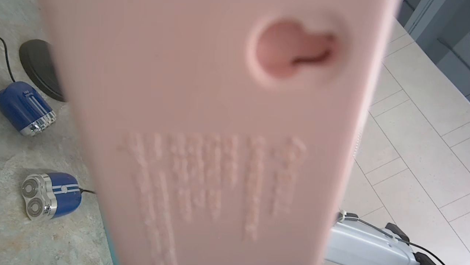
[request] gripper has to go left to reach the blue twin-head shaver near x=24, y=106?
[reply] yes
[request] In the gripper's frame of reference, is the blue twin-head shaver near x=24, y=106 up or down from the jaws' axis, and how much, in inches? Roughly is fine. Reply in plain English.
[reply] You'd move 2 inches down.
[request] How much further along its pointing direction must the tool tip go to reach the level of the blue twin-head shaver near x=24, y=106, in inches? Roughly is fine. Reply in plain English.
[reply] 9 inches more.
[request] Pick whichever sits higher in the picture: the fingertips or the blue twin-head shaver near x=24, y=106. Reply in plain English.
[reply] In the picture, the blue twin-head shaver near x=24, y=106 appears higher than the fingertips.
